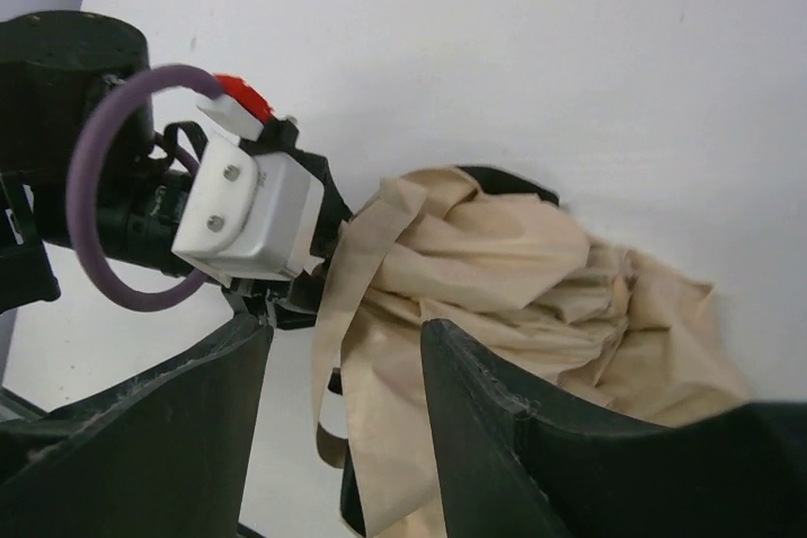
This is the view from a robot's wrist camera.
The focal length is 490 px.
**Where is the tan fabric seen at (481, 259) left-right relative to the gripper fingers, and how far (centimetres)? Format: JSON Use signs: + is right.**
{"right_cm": 6.2}

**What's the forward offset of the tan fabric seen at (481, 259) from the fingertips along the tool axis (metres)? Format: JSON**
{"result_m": 0.063}

